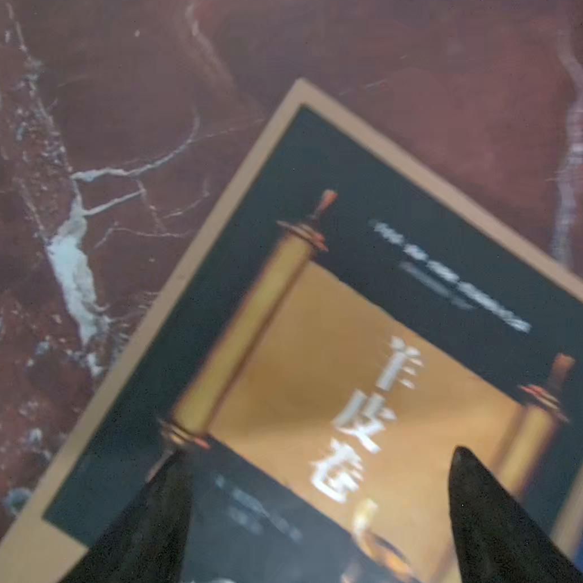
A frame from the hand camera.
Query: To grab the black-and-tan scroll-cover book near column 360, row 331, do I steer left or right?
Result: right
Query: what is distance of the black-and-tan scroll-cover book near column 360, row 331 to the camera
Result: 12 centimeters
